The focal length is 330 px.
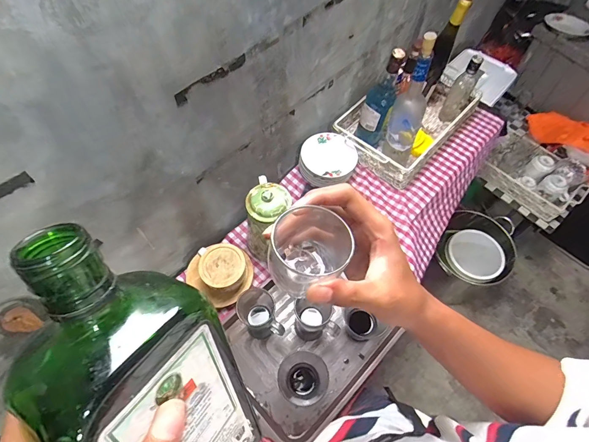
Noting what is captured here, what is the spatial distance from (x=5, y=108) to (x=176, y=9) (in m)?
0.235

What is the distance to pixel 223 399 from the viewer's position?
20.4 centimetres

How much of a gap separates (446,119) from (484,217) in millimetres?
663

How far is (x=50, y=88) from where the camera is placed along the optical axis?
37.8 cm

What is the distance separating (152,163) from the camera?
561mm

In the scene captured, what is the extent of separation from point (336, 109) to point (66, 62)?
0.703m

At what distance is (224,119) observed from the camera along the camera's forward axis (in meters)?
0.627

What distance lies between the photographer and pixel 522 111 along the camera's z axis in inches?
59.49

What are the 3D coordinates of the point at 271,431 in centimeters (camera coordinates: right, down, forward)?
(-4.6, 41.1, 64.3)

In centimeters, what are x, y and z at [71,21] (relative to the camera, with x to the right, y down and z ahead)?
(-24.0, -21.5, 35.4)

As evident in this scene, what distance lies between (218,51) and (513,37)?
5.250 ft

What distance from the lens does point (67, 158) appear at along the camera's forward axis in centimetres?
44.2

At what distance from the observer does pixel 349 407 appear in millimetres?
657

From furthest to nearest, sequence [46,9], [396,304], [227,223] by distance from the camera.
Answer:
[227,223] → [46,9] → [396,304]

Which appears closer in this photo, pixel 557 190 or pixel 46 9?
pixel 46 9

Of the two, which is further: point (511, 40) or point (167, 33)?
point (511, 40)

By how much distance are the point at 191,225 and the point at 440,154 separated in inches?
28.67

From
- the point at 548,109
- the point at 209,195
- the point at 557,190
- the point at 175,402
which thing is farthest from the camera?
the point at 548,109

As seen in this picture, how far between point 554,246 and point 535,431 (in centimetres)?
171.3

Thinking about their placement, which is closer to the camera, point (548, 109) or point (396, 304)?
point (396, 304)

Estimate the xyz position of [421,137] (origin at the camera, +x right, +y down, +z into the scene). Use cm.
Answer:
(35.6, -23.4, 92.4)

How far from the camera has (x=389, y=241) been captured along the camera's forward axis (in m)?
0.253

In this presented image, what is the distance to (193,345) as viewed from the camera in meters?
0.170
